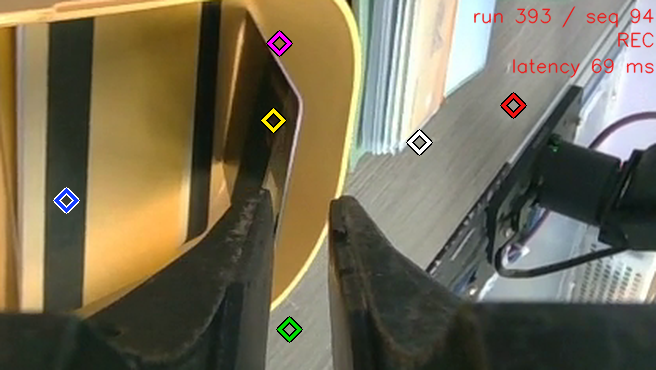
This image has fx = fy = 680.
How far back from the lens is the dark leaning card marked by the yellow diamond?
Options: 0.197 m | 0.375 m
0.197 m
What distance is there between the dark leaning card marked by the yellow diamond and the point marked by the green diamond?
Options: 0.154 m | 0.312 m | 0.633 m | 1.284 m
0.154 m
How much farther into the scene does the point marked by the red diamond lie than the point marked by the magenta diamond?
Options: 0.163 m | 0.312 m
0.312 m
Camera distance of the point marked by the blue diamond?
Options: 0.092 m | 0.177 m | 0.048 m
0.177 m
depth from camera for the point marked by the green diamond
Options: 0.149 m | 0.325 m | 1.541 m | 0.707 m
0.325 m
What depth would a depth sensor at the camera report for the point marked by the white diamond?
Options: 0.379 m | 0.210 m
0.379 m
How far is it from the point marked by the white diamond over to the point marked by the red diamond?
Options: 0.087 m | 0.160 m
0.160 m
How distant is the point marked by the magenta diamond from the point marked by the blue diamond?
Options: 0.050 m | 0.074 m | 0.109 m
0.074 m
